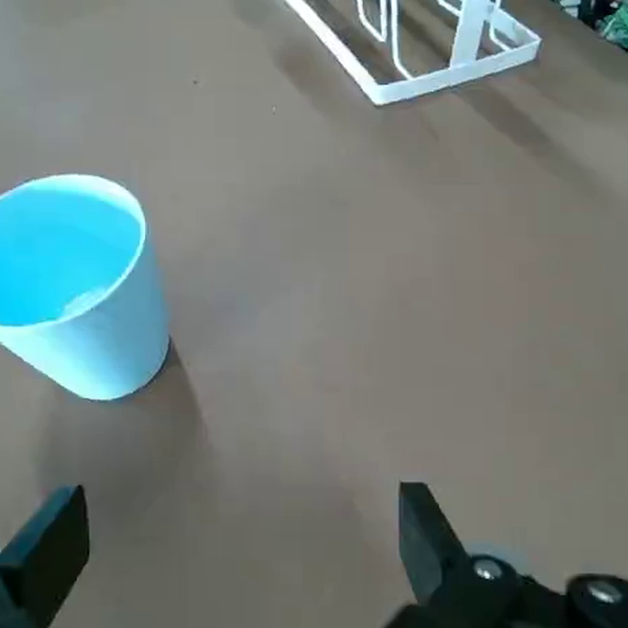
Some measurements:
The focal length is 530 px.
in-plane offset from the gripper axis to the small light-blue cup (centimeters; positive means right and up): -9.7, +6.0
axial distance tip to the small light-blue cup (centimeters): 9.7
